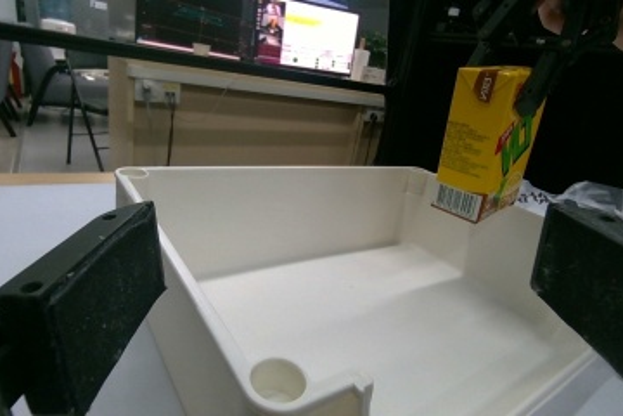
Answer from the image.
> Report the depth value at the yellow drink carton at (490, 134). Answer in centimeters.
25.7 centimetres.
